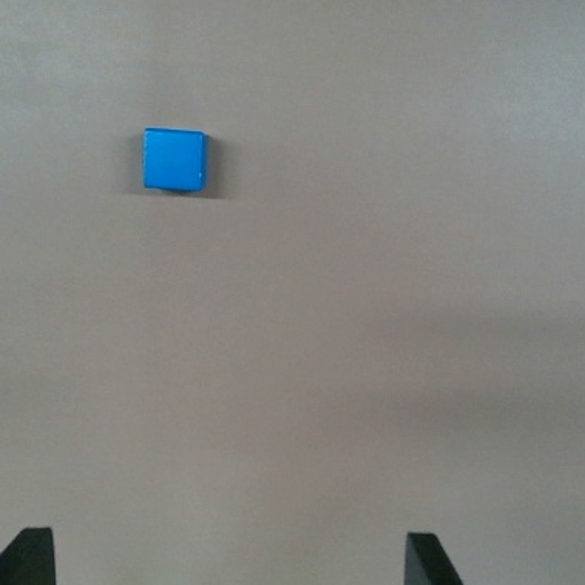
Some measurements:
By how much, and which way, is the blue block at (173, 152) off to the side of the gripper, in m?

0.071 to the left

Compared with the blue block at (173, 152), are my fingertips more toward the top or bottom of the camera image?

bottom

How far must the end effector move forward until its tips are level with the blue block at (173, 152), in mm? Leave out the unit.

359

